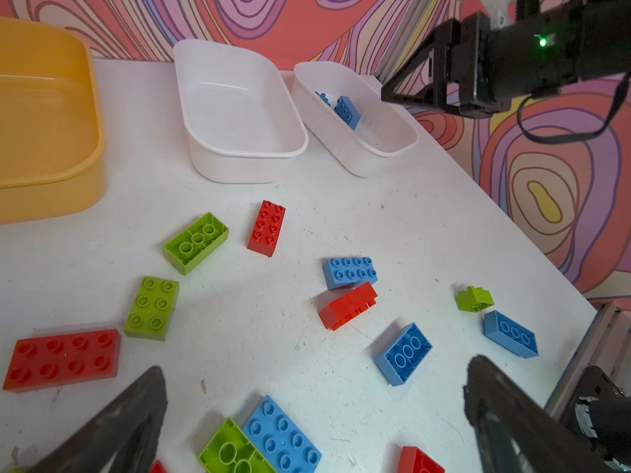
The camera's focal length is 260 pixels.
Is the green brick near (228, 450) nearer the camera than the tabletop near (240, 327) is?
yes

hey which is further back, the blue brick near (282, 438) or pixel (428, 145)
pixel (428, 145)

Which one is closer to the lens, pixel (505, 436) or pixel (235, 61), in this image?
pixel (505, 436)

